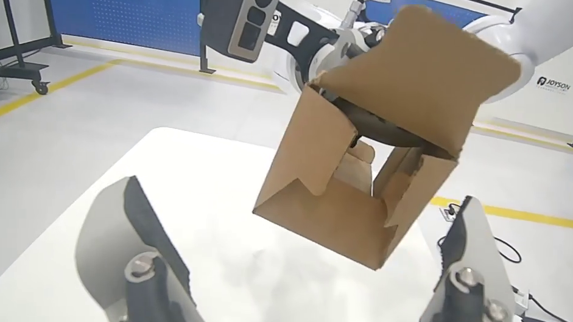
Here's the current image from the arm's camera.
A grasp on the brown corrugated cardboard carton located at <427, 78> requires a jaw opening of about 7.7 centimeters.
The camera is separated from the brown corrugated cardboard carton located at <427, 78> by 9.5 centimeters.
